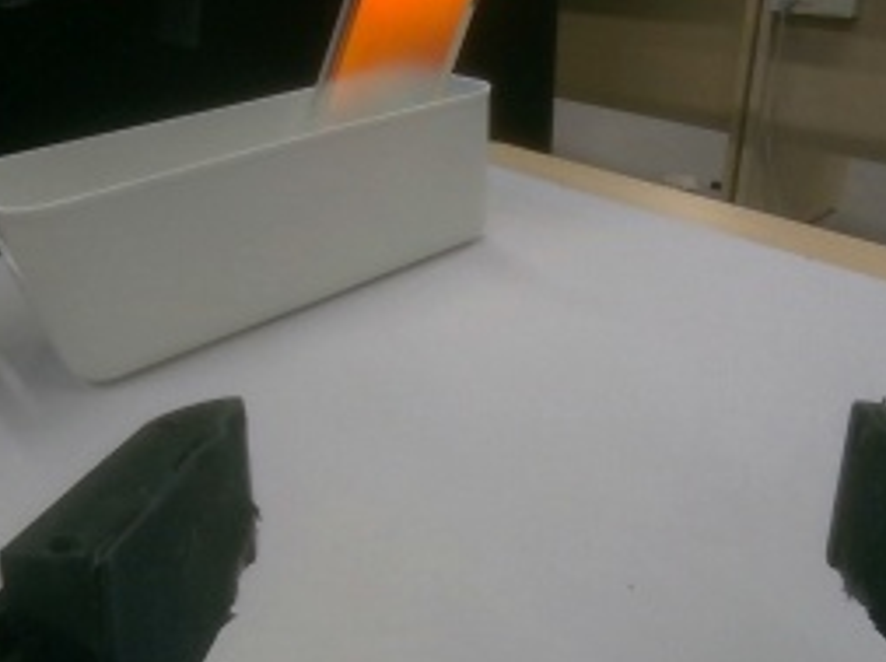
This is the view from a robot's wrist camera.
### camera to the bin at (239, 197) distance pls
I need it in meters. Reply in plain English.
The bin at (239, 197) sits 0.373 meters from the camera.

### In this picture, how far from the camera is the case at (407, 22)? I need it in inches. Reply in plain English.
In camera coordinates, the case at (407, 22) has a depth of 17.6 inches.

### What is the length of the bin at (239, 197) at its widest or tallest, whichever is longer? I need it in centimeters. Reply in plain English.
Judging from the image, the bin at (239, 197) is about 25.7 centimeters long.

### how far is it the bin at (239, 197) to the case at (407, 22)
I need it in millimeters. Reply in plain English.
The actual distance between the bin at (239, 197) and the case at (407, 22) is close to 161 millimeters.

